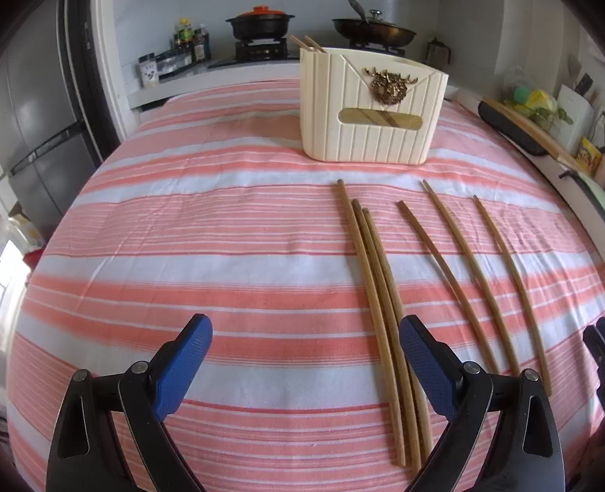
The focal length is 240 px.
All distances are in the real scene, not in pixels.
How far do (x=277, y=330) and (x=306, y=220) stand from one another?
0.095 metres

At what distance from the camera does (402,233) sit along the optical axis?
19.1 cm

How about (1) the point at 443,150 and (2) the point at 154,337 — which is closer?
(2) the point at 154,337

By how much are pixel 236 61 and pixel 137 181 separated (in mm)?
604

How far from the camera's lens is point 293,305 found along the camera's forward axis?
0.499 ft

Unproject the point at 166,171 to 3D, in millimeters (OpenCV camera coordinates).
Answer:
(-166, -92, 253)

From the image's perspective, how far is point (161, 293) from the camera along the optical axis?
0.502ft

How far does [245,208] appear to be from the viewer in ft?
0.681

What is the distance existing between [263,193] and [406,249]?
0.137 m

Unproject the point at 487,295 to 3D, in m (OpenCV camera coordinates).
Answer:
(0.148, 0.039, 0.149)

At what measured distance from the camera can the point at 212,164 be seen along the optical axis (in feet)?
0.838

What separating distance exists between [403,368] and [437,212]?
6.22 inches

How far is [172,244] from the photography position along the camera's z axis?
0.599 feet

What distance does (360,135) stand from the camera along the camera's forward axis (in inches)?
9.25

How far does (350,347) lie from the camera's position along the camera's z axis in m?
0.134

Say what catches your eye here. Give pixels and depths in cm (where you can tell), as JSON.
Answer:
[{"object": "fridge", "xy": [36, 108]}, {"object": "cream ribbed holder", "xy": [372, 108], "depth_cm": 21.0}]

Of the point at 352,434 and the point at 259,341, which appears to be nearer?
the point at 352,434

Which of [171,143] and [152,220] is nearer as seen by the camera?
[152,220]
